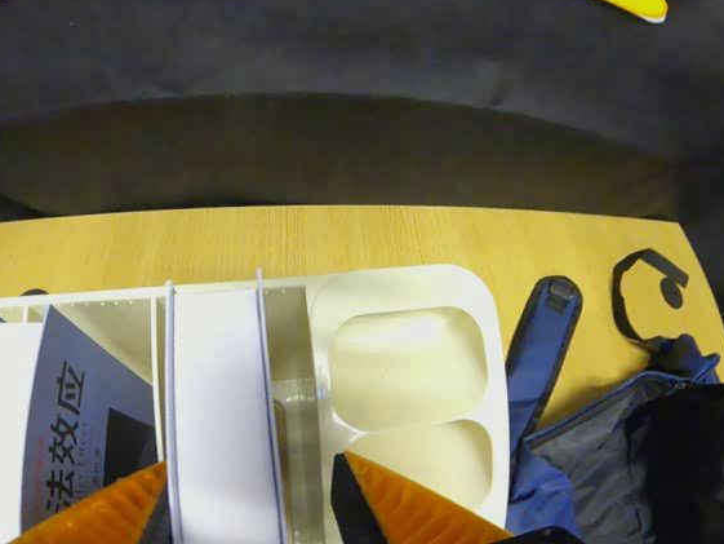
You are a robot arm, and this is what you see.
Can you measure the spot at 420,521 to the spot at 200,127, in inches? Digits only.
15.1
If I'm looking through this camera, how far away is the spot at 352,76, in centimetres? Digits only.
32.6
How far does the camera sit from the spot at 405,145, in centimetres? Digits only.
40.2
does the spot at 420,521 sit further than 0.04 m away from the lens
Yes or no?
yes
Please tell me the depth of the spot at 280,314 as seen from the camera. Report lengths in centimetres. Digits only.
23.6
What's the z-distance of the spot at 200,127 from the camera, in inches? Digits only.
13.6
